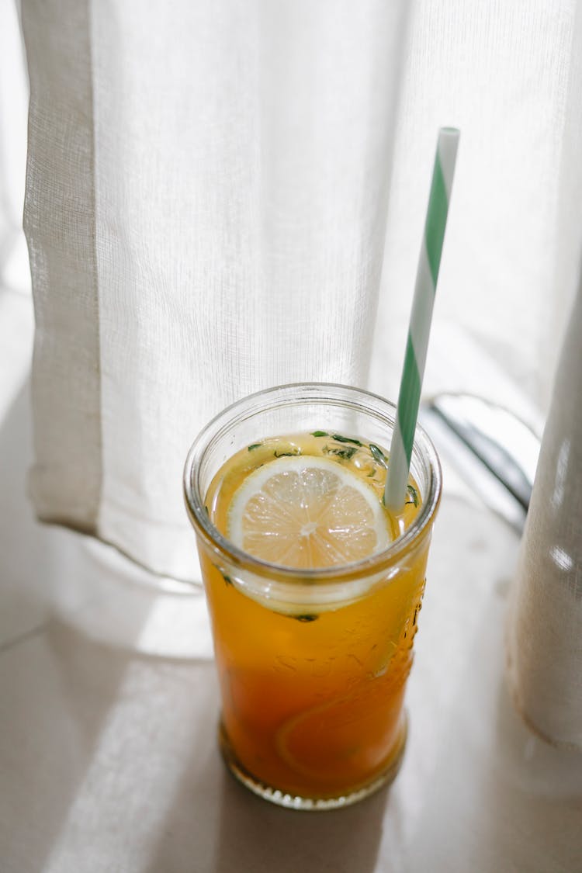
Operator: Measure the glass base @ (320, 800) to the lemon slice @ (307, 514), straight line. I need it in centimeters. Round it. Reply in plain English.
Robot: The actual distance between the glass base @ (320, 800) and the lemon slice @ (307, 514) is close to 11 cm.
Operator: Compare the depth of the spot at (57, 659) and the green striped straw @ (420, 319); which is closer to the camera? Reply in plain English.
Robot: Out of the spot at (57, 659) and the green striped straw @ (420, 319), closest to the camera is the green striped straw @ (420, 319).
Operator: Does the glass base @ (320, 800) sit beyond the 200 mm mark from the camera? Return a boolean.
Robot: true
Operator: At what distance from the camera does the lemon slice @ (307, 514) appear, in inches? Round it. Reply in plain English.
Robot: In camera coordinates, the lemon slice @ (307, 514) has a depth of 19 in.
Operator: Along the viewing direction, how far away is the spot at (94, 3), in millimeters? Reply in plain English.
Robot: Looking through the camera, the spot at (94, 3) is about 443 mm away.
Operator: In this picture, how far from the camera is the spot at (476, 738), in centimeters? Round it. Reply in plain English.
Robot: Looking through the camera, the spot at (476, 738) is about 54 cm away.
